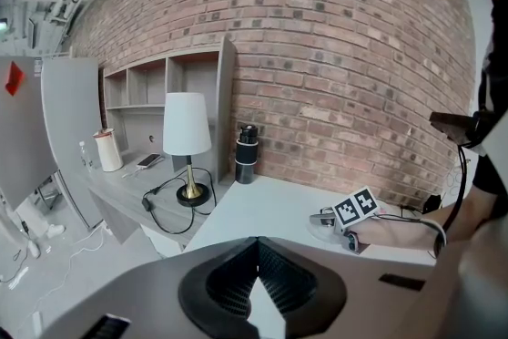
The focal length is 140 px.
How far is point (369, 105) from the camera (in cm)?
44.8
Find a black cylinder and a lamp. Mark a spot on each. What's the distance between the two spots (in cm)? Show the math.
Black cylinder: pixel (246, 150), depth ≈ 53.9 cm
Lamp: pixel (186, 132), depth ≈ 35.6 cm
Gap across the image ≈ 16.0 cm
Depth gap = 53.9 − 35.6 = 18.3 cm
Distance = √(gap across the image² + depth gap²) = √(16.0² + 18.3²) = 24.3 cm
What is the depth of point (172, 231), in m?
0.367
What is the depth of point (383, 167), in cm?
53.3
